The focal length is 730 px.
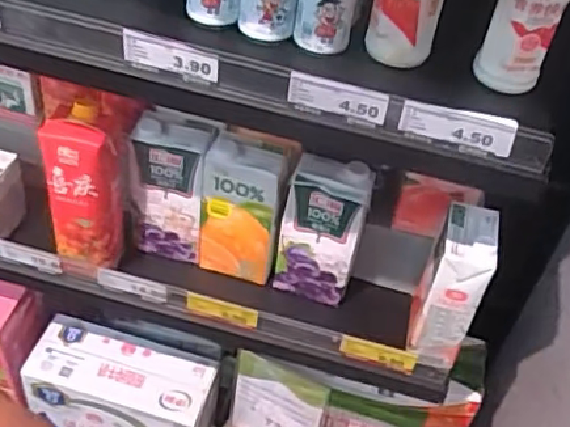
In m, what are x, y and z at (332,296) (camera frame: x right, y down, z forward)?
(0.061, 0.107, 0.938)

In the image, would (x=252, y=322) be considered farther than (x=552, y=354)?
No

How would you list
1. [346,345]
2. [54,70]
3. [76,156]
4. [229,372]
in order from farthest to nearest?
[229,372]
[346,345]
[76,156]
[54,70]

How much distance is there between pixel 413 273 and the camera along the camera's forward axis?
953 millimetres

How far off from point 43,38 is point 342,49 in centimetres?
28.5

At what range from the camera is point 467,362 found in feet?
3.532

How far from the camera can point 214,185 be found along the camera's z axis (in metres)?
0.871

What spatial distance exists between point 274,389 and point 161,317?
23.4cm

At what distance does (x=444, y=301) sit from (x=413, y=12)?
318 millimetres

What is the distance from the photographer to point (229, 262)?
0.948m

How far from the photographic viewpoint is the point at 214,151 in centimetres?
84.4

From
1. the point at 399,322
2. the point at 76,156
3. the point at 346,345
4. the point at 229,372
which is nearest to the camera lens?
the point at 76,156

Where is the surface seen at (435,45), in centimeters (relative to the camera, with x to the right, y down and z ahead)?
(15.5, -17.3, 74.9)

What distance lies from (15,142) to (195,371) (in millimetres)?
413

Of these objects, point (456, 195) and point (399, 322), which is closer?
point (456, 195)

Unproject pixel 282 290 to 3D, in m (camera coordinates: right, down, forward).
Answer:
(-0.003, 0.100, 0.958)

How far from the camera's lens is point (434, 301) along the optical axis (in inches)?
32.18

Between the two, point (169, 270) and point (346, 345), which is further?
point (169, 270)

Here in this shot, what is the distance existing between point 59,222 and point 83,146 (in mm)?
123

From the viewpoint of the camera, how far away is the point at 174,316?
923 millimetres

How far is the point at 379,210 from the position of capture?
0.902 meters

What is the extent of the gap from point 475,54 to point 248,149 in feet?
0.898

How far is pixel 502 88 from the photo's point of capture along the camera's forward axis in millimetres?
733
